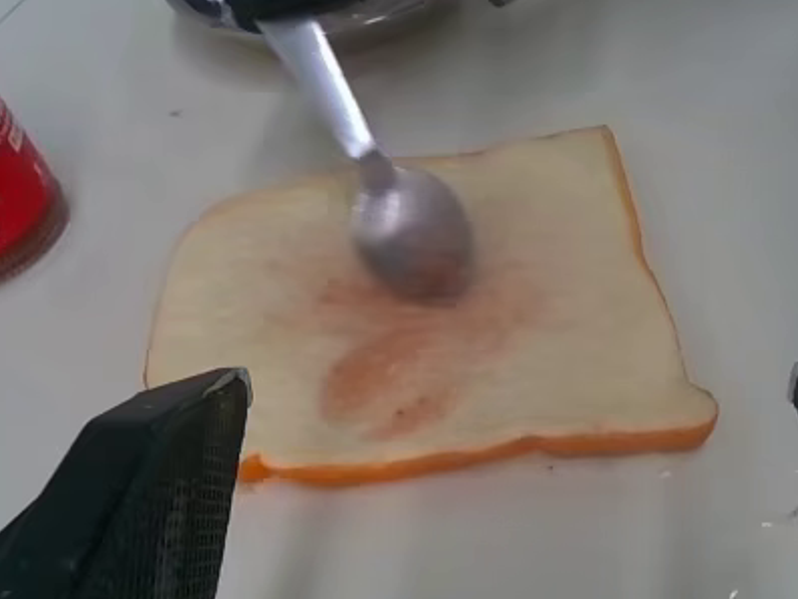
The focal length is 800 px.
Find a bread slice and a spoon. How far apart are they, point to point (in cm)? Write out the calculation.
Bread slice: pixel (557, 358), depth ~ 19.0 cm
Spoon: pixel (409, 226), depth ~ 20.2 cm
Difference across the image ~ 4.9 cm
Depth difference = 20.2 - 19.0 = 1.2 cm
Total distance = sqrt(difference across the image**2 + depth difference**2) = sqrt(4.9**2 + 1.2**2) = 5.0 cm
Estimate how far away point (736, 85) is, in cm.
26.0
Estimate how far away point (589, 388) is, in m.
0.183
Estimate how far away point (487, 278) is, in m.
0.209
